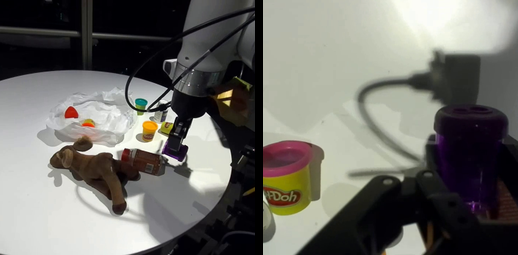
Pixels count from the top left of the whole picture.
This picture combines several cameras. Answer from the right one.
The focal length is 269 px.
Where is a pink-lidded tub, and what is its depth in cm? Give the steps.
Location: (283, 180)
Edge pixels: (280, 141), (280, 214)
Apparent span = 214 − 141 = 73 px
Actual span ≈ 6.7 cm
Distance = focal length × actual span / apparent span = 269 × 6.7 / 73 = 24.7 cm
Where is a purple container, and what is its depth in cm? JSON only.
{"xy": [470, 125], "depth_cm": 15.0}
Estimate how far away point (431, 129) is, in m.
0.24
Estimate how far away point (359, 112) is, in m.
0.25
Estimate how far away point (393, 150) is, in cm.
25.6
